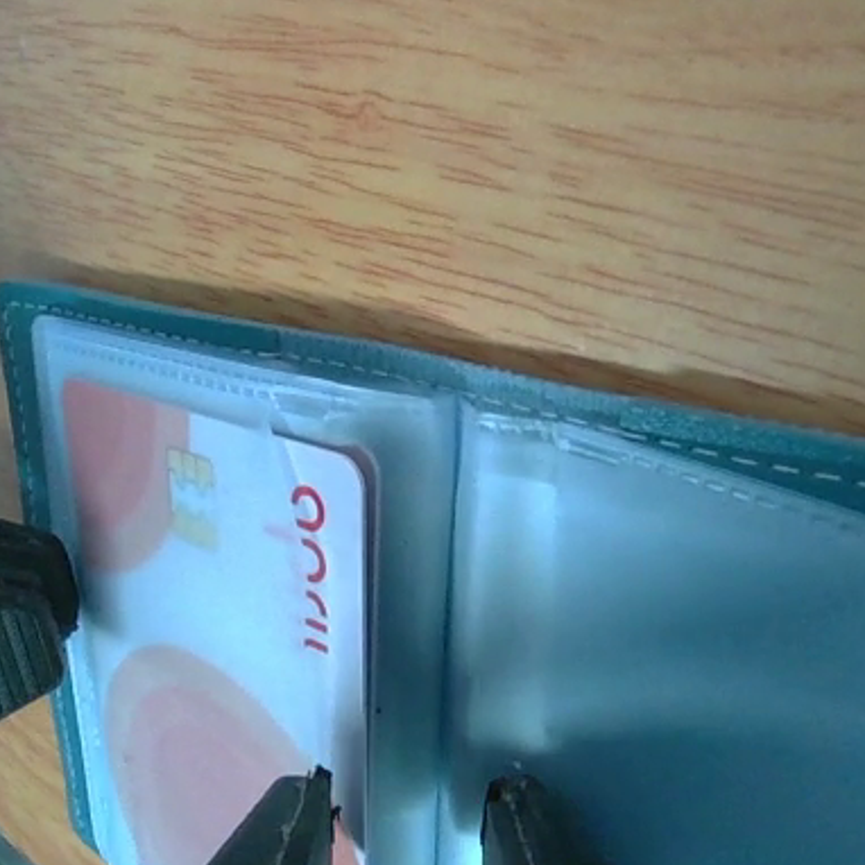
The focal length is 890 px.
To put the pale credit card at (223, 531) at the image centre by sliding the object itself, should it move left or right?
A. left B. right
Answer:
B
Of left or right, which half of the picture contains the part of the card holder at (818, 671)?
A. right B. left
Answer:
A
